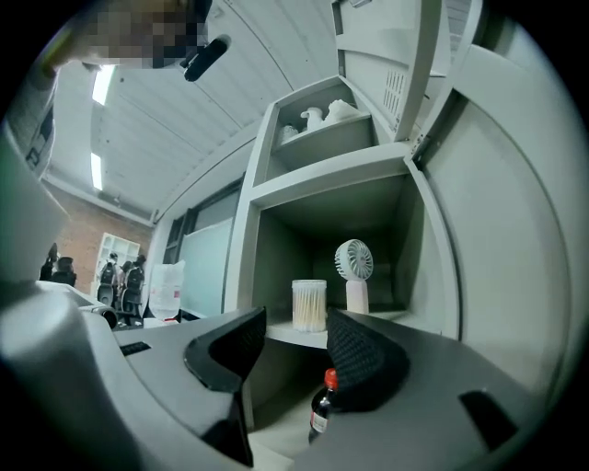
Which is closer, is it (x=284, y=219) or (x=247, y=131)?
(x=284, y=219)

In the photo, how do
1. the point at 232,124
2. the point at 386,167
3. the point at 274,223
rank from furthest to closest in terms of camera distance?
the point at 232,124, the point at 274,223, the point at 386,167

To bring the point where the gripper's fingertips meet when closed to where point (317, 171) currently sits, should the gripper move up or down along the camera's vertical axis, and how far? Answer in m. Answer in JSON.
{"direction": "up", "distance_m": 0.148}

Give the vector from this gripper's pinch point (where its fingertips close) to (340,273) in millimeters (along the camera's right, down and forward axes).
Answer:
(70, -1, 86)

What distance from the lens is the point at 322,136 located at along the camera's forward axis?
1.042ft

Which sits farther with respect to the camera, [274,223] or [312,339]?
[274,223]

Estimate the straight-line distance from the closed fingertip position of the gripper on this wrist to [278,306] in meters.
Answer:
0.213

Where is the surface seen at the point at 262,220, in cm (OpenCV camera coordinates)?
(-7.4, -3.8, 29.2)

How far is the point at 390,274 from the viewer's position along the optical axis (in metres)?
0.427

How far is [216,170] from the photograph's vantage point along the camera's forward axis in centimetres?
160.2

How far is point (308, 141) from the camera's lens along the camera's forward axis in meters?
0.332

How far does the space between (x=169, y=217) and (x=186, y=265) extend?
1809 mm

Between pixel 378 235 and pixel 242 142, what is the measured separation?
168.2cm

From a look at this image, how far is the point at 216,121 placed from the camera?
1.212 m

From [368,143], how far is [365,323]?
0.439 metres

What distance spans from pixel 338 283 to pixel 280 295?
0.266 meters

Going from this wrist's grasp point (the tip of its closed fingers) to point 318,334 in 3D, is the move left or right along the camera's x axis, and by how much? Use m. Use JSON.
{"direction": "right", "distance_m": 0.038}

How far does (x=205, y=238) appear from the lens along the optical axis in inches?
69.26

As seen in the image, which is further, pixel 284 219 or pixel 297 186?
pixel 284 219

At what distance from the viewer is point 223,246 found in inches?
59.06

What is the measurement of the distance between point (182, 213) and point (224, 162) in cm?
197.8

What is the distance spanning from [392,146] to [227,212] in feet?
6.400

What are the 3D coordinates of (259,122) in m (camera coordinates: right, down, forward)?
(-0.428, -1.294, 1.264)

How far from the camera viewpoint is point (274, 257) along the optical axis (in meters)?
0.315

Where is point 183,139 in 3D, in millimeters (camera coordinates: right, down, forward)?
(-1519, -1321, 1306)

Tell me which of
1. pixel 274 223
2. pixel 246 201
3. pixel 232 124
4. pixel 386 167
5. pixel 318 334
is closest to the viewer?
pixel 386 167

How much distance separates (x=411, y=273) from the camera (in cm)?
22.9
